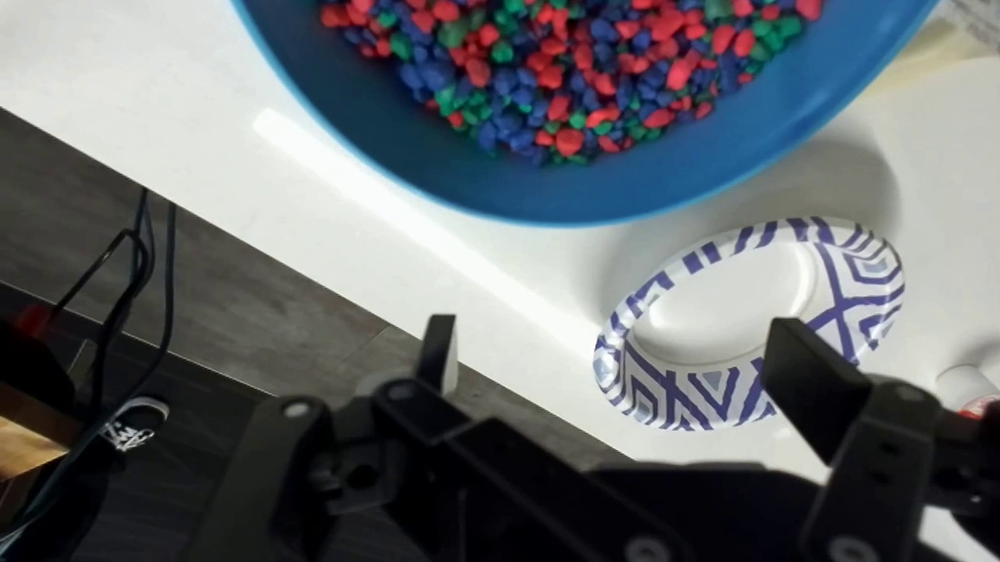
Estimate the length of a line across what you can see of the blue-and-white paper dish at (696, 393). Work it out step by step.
Physical size ≈ 14.4 cm
Edges: (612, 404), (880, 238)
Apparent size = √((880 − 612)² + (404 − 238)²) = 315 px
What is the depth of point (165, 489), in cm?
194.0
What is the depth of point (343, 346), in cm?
158.4
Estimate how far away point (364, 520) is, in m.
2.264
